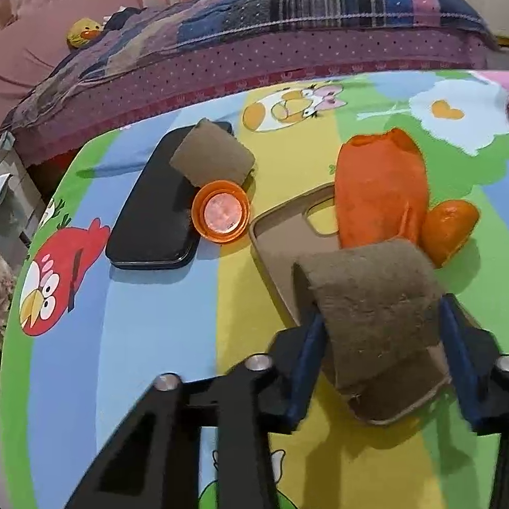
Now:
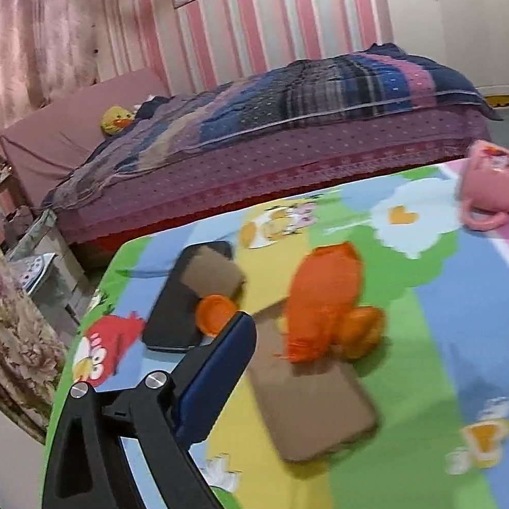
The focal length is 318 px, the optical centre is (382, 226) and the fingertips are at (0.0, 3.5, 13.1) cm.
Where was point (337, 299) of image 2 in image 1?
[407, 190]
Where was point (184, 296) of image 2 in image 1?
[170, 189]
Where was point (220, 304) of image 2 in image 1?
[225, 194]
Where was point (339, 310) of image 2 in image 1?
[414, 204]
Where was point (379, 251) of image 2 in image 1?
[432, 142]
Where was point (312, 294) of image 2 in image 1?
[367, 181]
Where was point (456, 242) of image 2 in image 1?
out of view
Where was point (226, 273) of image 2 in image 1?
[233, 153]
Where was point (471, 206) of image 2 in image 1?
out of view
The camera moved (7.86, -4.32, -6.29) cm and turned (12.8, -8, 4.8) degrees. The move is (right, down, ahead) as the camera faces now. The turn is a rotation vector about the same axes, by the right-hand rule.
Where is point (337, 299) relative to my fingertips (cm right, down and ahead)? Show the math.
Match in image 1: (407, 190)
Lens distortion: small
Corrected for the turn = (407, 190) rotated by (-12.8, 8, -4.8) degrees = (452, 257)
Disparity in x = 452 - 337 = 115 px
Pixels from centre = 452 - 382 = 70 px
Depth = (focal length * move right - pixels from centre * move ahead) / disparity = (318 * 7.86 - 70 * (-6.29)) / 115 = (2499.48 - (-440.3)) / 115 = 2939.78 / 115 = 25.6 cm
Right of the camera: about -3.7 cm
Down from the camera: about 6.1 cm
From the fingertips = (right, down, depth) - fingertips = (-3.7, 6.1, 25.6) - (0.0, 3.5, 13.1) = (-3.7, 2.6, 12.5) cm
Between the fingers? no
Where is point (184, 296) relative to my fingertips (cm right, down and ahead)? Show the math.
Match in image 1: (170, 189)
Lens distortion: too large to triangulate
Depth: about 28.5 cm
Right of the camera: about -21.1 cm
Down from the camera: about 7.6 cm
From the fingertips = (right, down, depth) - fingertips = (-21.1, 7.6, 28.5) - (0.0, 3.5, 13.1) = (-21.1, 4.1, 15.4) cm
Between the fingers? no
